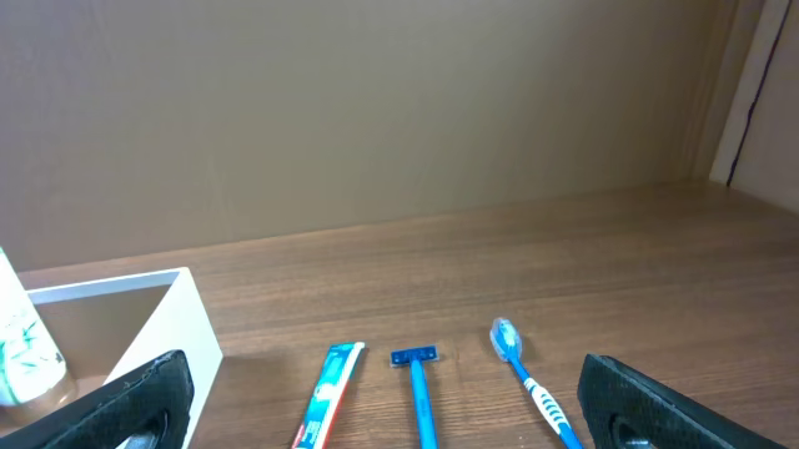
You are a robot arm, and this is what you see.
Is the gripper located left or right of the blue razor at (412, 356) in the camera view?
left
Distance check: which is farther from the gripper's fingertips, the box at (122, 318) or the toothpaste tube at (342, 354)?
the box
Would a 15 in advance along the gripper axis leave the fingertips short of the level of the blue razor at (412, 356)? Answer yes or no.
no
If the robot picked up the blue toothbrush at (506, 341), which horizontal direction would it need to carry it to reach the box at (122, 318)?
left
